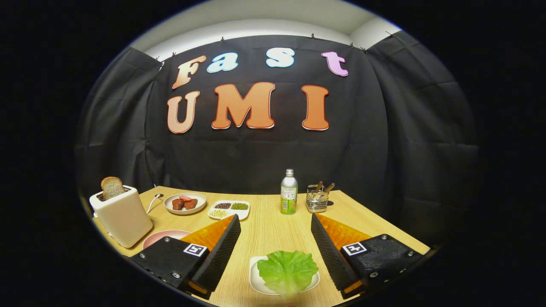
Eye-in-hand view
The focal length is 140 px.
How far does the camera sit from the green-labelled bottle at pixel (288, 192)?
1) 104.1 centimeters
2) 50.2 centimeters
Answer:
2) 50.2 centimeters
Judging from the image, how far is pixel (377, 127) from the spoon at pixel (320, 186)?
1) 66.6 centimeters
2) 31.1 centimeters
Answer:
1) 66.6 centimeters
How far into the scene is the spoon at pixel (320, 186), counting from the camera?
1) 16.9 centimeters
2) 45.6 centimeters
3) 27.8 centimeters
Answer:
2) 45.6 centimeters
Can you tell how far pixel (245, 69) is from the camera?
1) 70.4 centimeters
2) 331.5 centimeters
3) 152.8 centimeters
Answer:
1) 70.4 centimeters
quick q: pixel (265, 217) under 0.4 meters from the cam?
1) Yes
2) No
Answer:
2) No
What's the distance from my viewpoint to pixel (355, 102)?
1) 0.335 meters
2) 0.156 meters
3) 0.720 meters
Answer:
3) 0.720 meters
